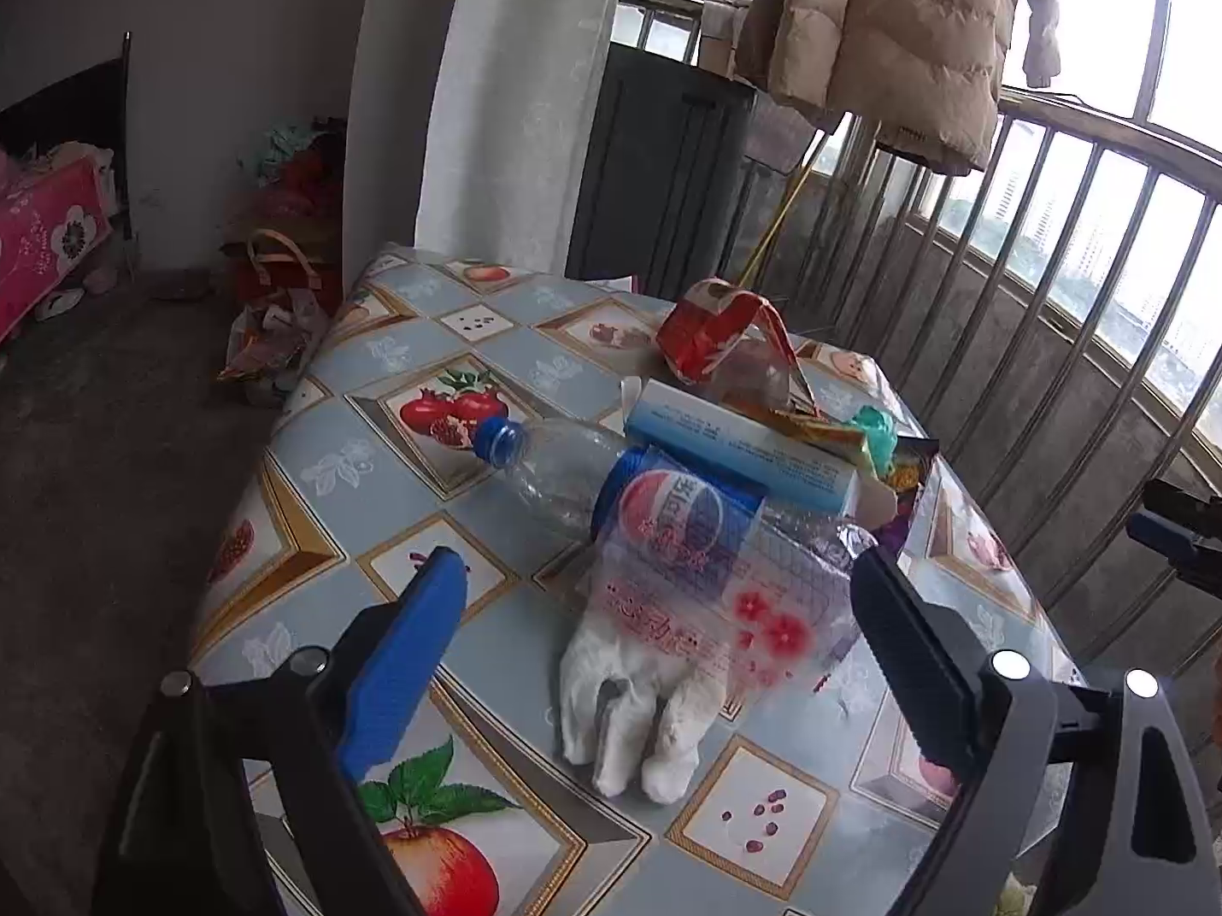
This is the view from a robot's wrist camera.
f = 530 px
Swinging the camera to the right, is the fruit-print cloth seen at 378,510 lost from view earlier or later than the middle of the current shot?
Earlier
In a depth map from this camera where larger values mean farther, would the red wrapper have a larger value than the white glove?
Yes
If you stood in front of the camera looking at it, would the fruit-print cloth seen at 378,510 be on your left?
No
